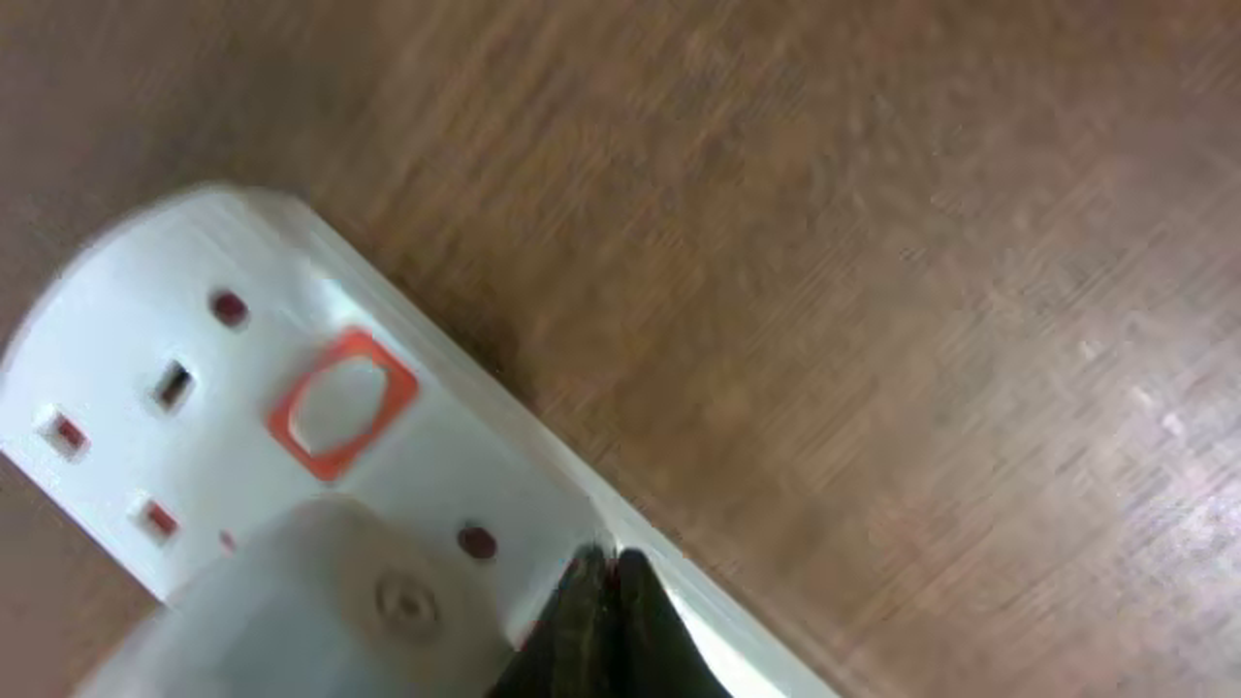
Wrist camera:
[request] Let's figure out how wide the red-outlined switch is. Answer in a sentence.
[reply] The breadth of the red-outlined switch is about 0.015 m.
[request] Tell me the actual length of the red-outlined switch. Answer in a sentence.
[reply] The real-world length of the red-outlined switch comes to approximately 0.023 m.
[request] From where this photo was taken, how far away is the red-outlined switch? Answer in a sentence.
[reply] The z-distance from the camera to the red-outlined switch is 0.100 m.
